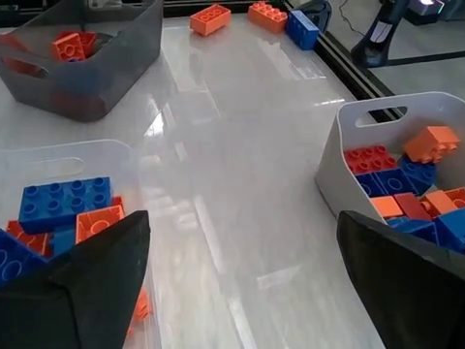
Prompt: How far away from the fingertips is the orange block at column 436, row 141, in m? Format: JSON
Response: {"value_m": 0.27}

